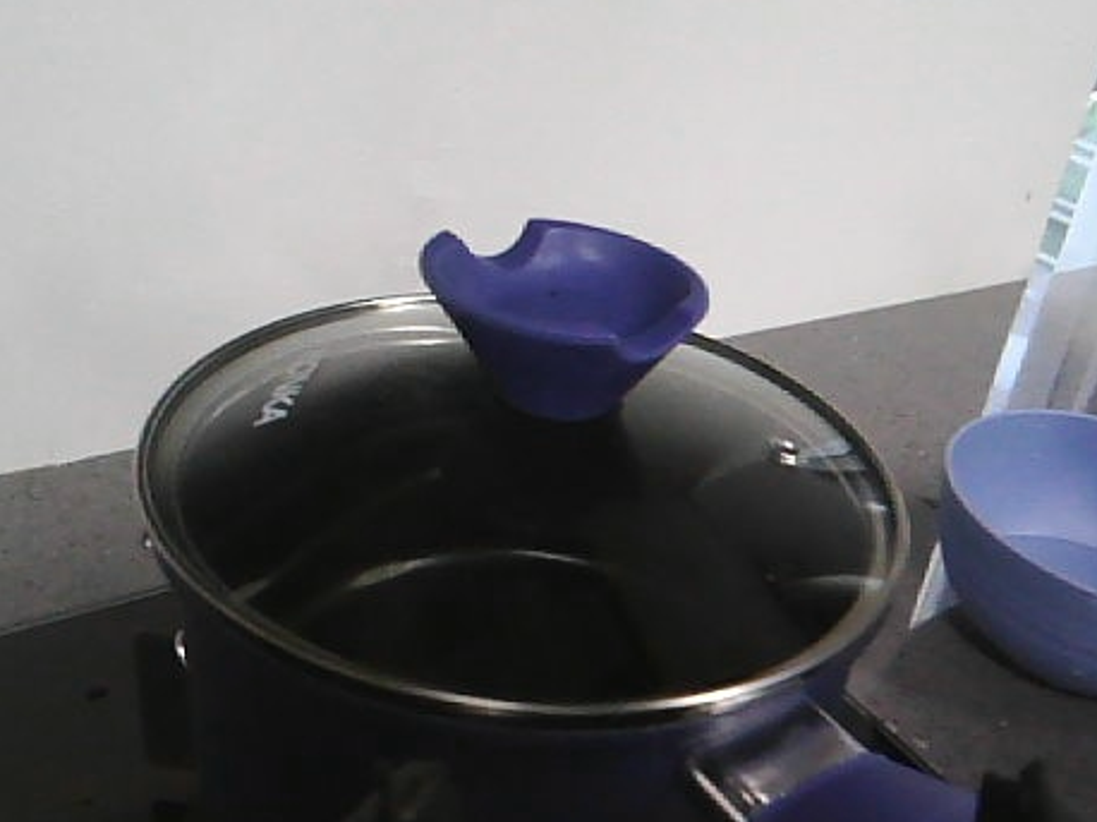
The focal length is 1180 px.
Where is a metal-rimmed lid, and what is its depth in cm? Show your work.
Location: (353, 490)
Edges: (140, 458), (893, 572)
Span in the image = √((893 − 140)² + (572 − 458)²) = 762 px
Actual span ≈ 15.8 cm
Depth = focal length × actual span / span in the image = 1180 × 15.8 / 762 = 24.5 cm
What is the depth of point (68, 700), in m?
0.38
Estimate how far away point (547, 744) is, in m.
0.21
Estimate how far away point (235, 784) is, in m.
0.24
